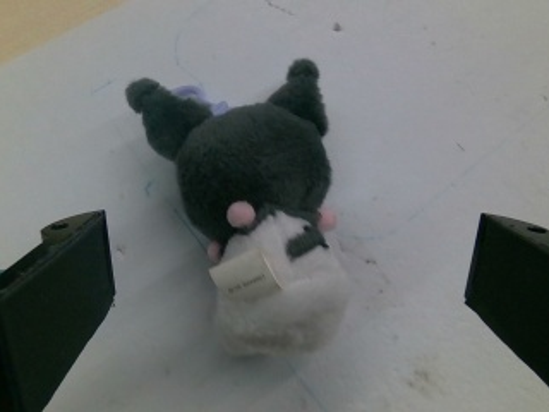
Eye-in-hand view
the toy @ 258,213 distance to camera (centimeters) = 13.7
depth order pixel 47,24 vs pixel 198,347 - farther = pixel 47,24
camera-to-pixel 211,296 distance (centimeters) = 17.5
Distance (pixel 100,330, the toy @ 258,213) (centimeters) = 9.6
